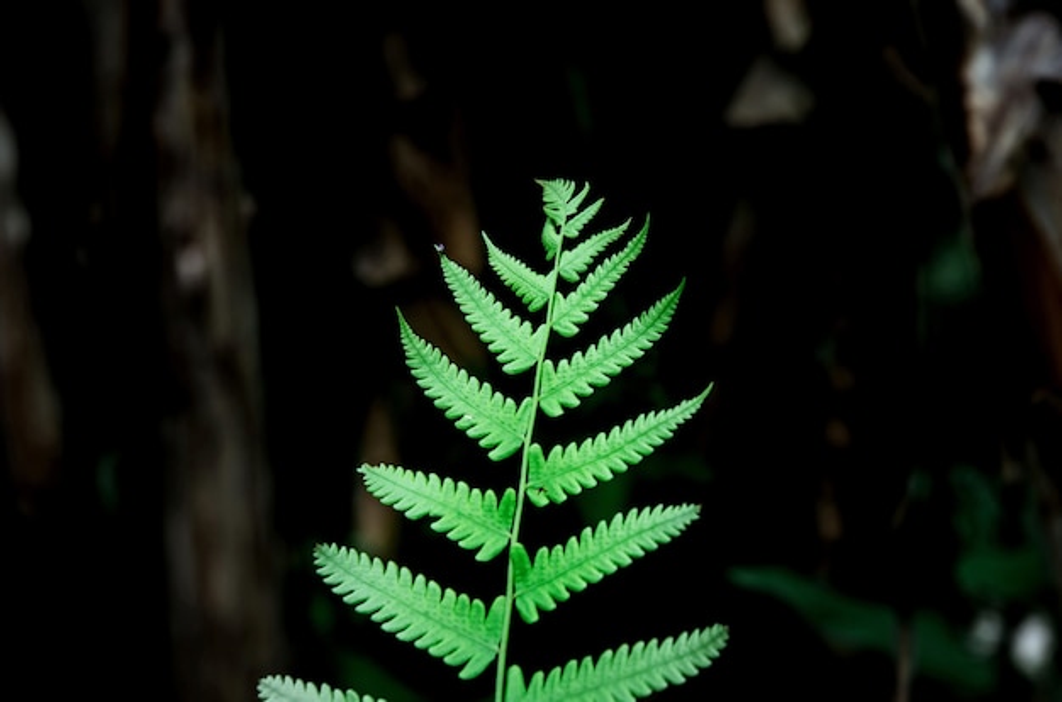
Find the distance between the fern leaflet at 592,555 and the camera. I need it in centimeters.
43.0 cm.
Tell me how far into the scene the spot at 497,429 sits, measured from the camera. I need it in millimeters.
433 mm.
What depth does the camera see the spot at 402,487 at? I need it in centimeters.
43.0 cm.
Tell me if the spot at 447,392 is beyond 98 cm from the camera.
No.
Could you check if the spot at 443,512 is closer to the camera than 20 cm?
No.
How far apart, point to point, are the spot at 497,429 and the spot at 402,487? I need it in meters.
0.029 m.
